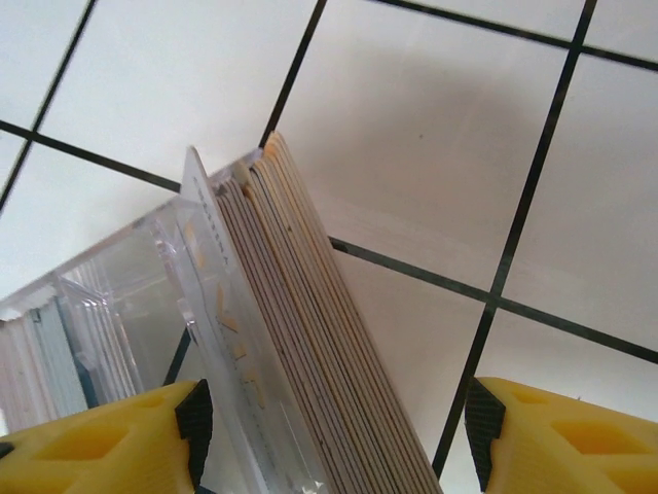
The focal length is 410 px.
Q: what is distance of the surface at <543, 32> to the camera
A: ~15 cm
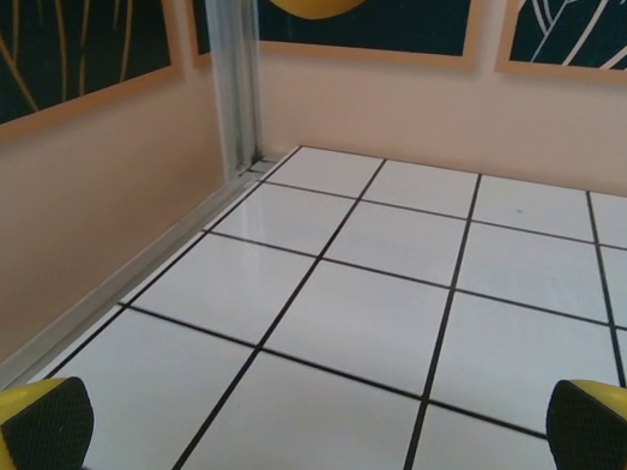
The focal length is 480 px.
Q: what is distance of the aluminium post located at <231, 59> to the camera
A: ~50 cm
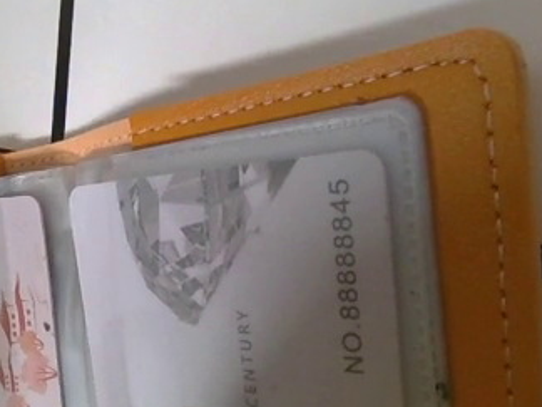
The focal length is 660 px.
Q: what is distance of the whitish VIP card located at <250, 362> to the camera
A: ~9 cm
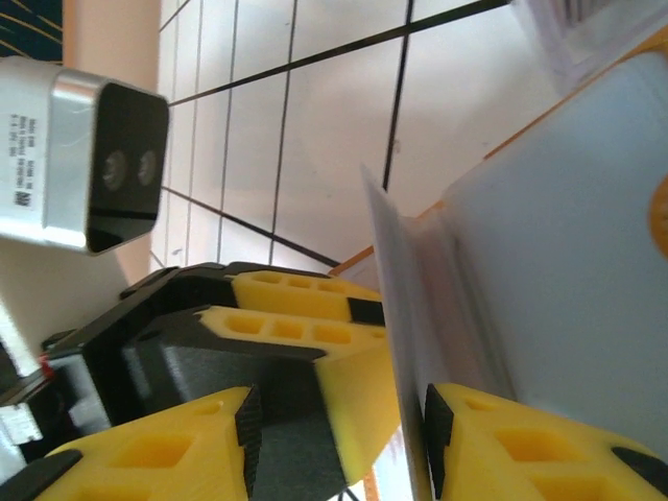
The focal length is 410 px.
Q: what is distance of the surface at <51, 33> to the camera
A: ~55 cm
